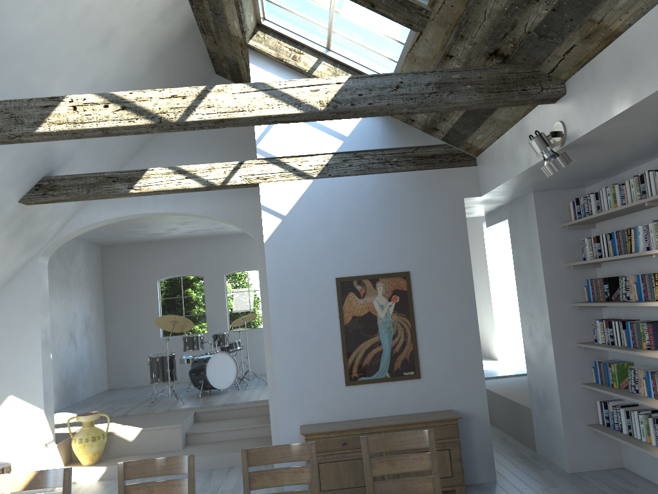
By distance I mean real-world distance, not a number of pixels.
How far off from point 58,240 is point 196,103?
4.01 meters

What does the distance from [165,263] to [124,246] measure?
36.4 inches

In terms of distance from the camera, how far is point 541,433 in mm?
6104

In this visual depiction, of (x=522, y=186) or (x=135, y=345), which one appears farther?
(x=135, y=345)

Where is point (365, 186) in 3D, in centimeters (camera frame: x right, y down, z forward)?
(37, -60, 571)

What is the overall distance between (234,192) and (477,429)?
3.83 m

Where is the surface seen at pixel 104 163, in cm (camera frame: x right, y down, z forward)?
(-253, -94, 642)

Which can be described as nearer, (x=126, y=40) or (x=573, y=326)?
(x=126, y=40)

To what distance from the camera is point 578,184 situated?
5.55 m

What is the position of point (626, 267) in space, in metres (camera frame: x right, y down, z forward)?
(2.72, 0.19, 5.20)

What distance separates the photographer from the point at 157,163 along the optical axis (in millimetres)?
6919

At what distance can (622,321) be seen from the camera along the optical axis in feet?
16.6

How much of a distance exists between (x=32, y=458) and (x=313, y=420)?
3.49 metres

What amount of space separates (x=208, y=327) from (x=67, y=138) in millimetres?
8397

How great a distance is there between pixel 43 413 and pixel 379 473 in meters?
4.75

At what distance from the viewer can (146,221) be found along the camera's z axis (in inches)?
370

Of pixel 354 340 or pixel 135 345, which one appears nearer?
pixel 354 340

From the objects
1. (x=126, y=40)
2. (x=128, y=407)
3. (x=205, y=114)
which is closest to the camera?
(x=205, y=114)

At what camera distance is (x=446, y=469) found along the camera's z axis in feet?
16.9

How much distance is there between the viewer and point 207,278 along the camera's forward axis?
39.1ft

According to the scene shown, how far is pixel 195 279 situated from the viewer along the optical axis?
12013 mm

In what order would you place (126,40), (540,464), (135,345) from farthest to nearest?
1. (135,345)
2. (540,464)
3. (126,40)

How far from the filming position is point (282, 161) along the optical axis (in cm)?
571
